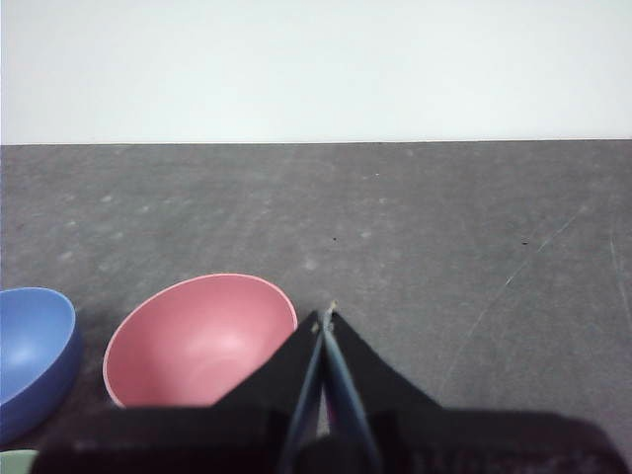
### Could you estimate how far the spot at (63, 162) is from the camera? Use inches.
~32.1 in

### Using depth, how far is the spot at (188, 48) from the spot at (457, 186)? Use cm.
~49.6 cm

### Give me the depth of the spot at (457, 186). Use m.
~0.648 m

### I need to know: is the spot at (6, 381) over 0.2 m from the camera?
Yep

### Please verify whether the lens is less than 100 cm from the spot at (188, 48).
Yep

